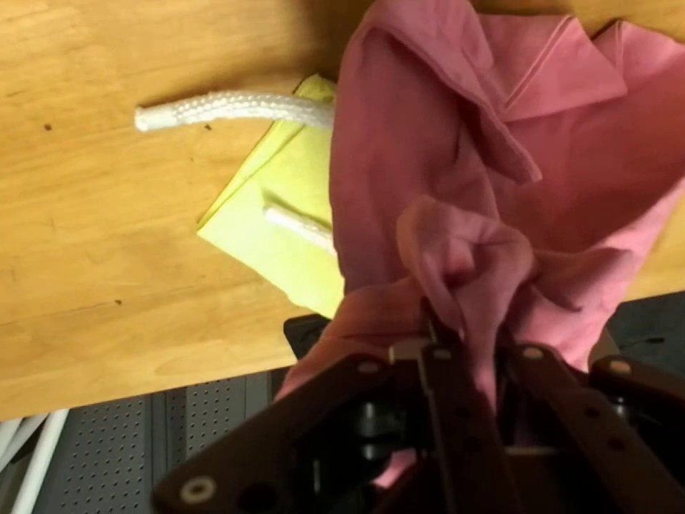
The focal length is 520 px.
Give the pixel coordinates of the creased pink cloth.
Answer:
[396,164]

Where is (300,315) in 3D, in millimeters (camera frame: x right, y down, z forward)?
(-38, 54, 484)

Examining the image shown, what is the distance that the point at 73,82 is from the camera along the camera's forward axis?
30.2cm

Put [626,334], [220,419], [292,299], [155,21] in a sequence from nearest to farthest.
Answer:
[155,21] < [292,299] < [220,419] < [626,334]

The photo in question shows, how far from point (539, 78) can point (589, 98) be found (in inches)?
1.45

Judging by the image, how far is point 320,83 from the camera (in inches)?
12.00

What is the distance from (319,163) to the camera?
1.085 ft

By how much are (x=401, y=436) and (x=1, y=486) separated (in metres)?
1.22

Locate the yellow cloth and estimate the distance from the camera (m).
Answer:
(282, 258), 0.387 m

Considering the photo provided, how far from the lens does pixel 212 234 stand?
0.38m

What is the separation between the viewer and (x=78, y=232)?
0.39 metres

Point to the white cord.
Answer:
(246, 109)

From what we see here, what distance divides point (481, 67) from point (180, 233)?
0.24m

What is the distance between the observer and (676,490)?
7.3 cm

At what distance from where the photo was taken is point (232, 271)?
431mm

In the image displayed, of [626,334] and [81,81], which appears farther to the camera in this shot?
[626,334]

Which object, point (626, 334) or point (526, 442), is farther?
point (626, 334)

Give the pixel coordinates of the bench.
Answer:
(60, 242)

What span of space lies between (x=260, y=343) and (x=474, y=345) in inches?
15.71

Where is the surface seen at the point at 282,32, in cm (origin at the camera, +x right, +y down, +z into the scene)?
(-3.3, -12.2, 28.7)

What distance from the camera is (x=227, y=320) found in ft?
1.58
